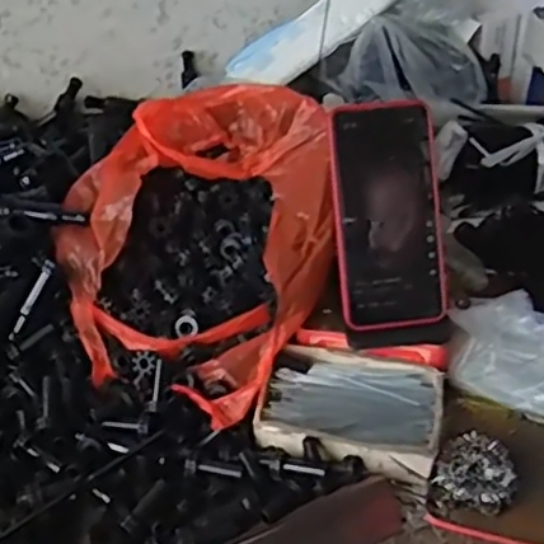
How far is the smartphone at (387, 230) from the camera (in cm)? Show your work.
Edges: (377, 101), (396, 328)
Actual size across the line of sight ~ 16.7 cm
Size in the image = sqrt((396 - 377)**2 + (328 - 101)**2) = 228 px
Focal length ~ 790 px
Distance = focal length * actual size / size in the image = 790 * 16.7 / 228 = 57.9 cm
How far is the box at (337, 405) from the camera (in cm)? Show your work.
Edges: (258, 404), (439, 444)
Actual size across the line of sight ~ 13.4 cm
Size in the image = sqrt((439 - 258)**2 + (444 - 404)**2) = 185 px
Distance = focal length * actual size / size in the image = 790 * 13.4 / 185 = 57.2 cm
